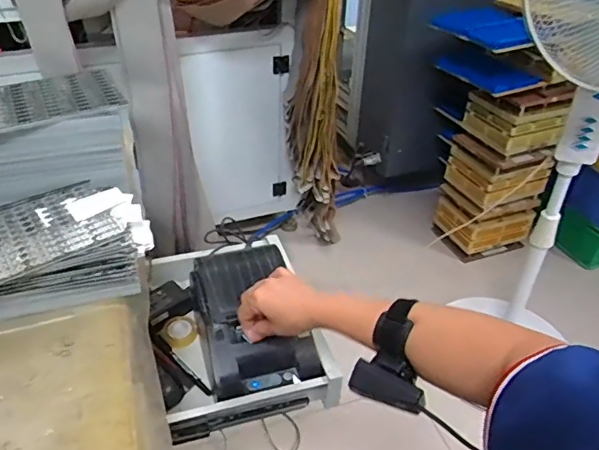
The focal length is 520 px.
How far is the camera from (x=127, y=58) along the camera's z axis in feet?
3.457

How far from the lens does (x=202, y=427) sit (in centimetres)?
63.6

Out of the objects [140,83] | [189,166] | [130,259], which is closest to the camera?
[130,259]

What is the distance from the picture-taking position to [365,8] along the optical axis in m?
1.693

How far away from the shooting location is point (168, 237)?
1.264 m

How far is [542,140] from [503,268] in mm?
476

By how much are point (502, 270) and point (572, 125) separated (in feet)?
2.773

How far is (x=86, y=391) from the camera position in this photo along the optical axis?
44.2cm

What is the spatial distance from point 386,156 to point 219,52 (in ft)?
2.294

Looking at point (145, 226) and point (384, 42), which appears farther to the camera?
point (384, 42)

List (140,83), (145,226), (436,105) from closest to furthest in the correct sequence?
(145,226) < (140,83) < (436,105)

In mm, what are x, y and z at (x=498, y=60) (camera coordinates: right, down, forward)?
(500, -414, 1327)

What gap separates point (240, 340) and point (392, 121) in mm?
1233

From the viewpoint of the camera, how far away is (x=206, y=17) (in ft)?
3.977

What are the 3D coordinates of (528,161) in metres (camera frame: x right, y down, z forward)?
(0.655, -0.182, 1.516)

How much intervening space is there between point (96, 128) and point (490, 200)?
128.4cm

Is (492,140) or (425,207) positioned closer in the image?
(492,140)

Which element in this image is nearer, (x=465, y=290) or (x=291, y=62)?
(x=291, y=62)

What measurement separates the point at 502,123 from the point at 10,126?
122.5cm

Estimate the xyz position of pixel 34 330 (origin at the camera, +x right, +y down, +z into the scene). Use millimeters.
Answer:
(-256, 102, 490)

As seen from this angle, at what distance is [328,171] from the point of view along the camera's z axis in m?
1.438

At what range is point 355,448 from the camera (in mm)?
1129

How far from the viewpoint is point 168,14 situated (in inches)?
41.33
